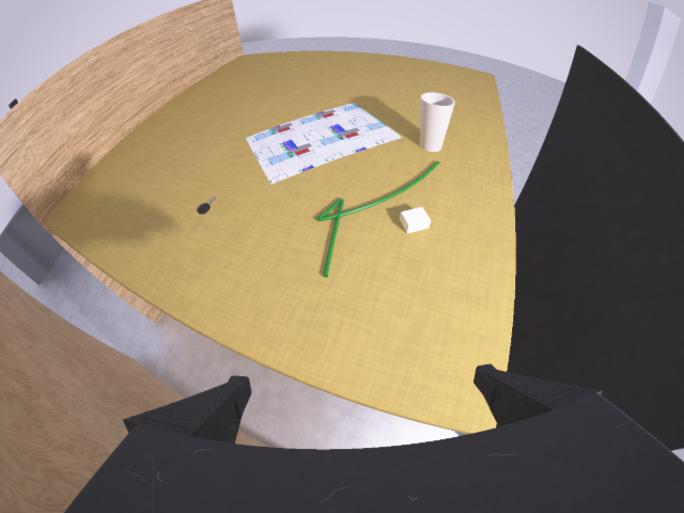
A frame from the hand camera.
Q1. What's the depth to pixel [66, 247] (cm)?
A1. 64.8 cm

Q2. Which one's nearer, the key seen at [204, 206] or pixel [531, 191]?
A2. The key seen at [204, 206]

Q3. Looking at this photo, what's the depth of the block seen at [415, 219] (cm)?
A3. 41.7 cm

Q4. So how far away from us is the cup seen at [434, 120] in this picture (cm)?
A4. 47.8 cm

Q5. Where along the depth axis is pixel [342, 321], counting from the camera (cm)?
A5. 35.4 cm

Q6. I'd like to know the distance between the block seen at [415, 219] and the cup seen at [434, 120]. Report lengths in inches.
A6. 8.6 in

